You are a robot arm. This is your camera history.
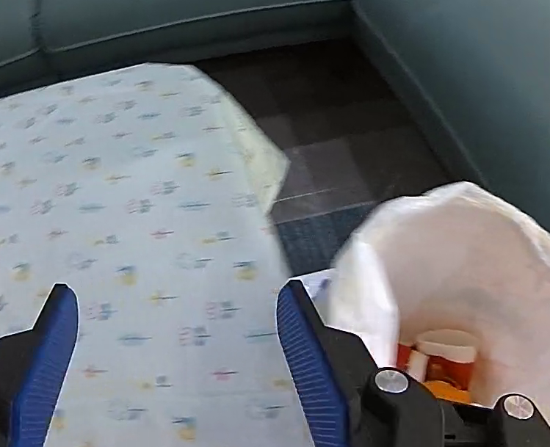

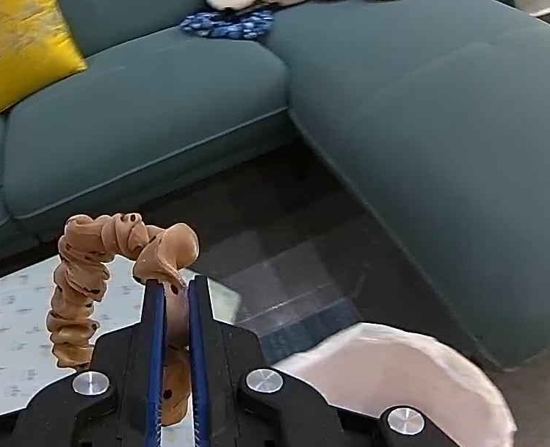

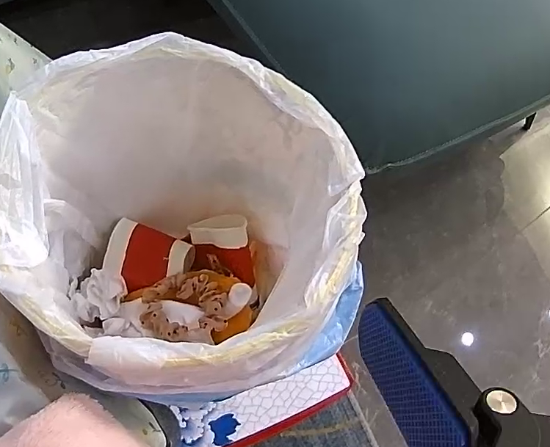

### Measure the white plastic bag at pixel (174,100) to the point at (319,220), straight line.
Close to 164 mm.

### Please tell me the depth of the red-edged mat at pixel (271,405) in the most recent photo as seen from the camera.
It's 468 mm away.

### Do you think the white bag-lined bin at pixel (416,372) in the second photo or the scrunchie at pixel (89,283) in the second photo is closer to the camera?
Looks like the scrunchie.

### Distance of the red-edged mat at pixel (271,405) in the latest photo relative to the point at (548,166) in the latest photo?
About 973 mm apart.

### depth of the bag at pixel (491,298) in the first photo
457 mm or so.

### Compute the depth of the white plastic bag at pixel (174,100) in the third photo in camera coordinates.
Roughly 370 mm from the viewpoint.

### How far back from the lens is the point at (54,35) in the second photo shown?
1063 mm.

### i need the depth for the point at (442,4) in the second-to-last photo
The point at (442,4) in the second-to-last photo sits about 1046 mm away.

